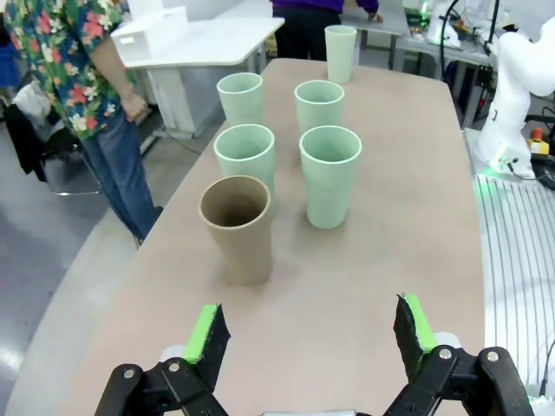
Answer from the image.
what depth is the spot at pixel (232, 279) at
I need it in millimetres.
approx. 488 millimeters
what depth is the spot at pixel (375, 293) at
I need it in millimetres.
approx. 454 millimeters
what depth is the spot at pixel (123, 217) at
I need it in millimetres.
approx. 1424 millimeters
